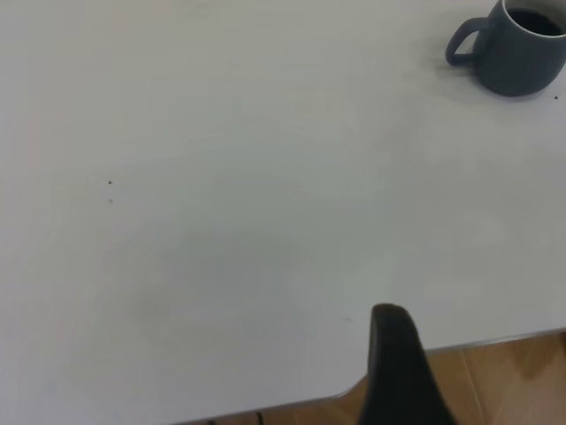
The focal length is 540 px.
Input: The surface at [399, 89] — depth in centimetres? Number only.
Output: 59.4
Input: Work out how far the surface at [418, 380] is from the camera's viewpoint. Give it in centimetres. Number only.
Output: 9.2
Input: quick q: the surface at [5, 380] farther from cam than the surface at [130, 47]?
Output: no
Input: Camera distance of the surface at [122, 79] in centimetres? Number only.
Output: 59.3
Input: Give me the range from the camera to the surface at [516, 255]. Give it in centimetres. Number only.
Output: 50.9
